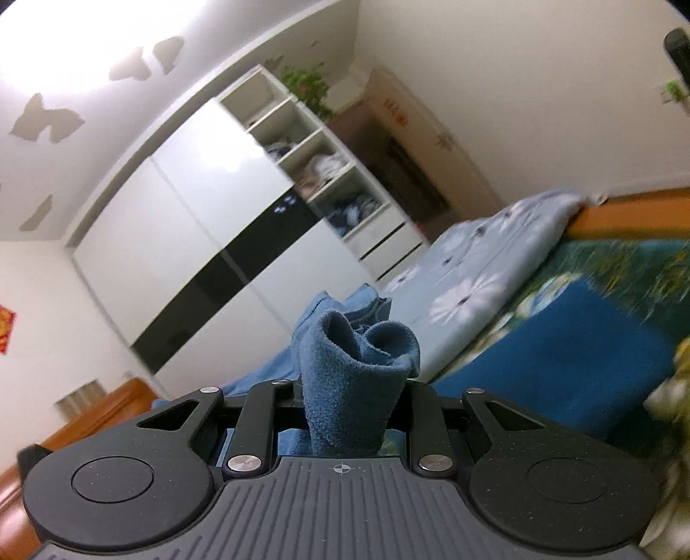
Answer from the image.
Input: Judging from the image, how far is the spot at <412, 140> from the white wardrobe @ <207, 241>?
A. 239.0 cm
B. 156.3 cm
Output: A. 239.0 cm
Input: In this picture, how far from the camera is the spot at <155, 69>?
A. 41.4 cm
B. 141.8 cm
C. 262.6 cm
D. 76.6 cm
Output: B. 141.8 cm
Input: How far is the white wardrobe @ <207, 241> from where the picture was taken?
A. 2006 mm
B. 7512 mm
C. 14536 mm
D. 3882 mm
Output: A. 2006 mm
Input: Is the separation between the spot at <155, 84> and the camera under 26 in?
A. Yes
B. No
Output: B. No
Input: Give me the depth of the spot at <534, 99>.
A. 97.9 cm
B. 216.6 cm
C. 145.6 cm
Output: C. 145.6 cm
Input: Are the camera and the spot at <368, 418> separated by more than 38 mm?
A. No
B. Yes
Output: B. Yes
